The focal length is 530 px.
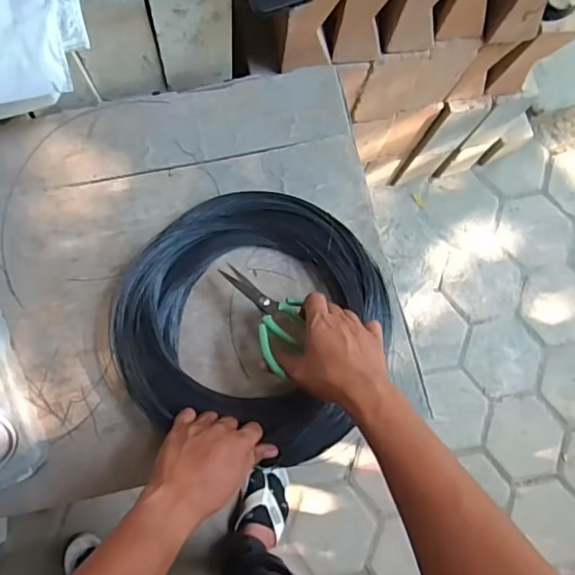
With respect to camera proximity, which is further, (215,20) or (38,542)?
(38,542)

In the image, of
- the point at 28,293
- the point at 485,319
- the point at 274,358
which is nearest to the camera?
the point at 274,358

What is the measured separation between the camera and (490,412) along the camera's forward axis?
1413mm

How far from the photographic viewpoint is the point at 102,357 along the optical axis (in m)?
0.66

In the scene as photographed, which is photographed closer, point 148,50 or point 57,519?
point 148,50

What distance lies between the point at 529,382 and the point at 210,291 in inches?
42.43

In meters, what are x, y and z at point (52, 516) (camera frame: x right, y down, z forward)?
(-0.567, 0.553, 1.252)

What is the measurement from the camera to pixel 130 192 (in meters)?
0.71

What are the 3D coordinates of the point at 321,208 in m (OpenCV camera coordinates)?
(0.045, -0.107, 0.723)

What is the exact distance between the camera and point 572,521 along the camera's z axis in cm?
139.7

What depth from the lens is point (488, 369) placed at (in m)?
1.43

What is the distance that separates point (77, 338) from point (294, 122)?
415 millimetres

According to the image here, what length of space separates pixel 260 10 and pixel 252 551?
1026 mm

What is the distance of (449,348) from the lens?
4.663 feet

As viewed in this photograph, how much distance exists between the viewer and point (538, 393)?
1.45 meters

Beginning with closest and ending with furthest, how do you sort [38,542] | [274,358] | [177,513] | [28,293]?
1. [177,513]
2. [274,358]
3. [28,293]
4. [38,542]

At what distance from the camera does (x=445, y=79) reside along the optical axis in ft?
3.28

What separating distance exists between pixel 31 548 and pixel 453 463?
3.944 feet

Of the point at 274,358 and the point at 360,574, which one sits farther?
the point at 360,574

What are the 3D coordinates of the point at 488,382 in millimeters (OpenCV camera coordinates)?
(516, 246, 1426)

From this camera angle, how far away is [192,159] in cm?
72.1

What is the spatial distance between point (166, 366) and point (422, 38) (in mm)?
642

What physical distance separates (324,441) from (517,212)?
115.8cm
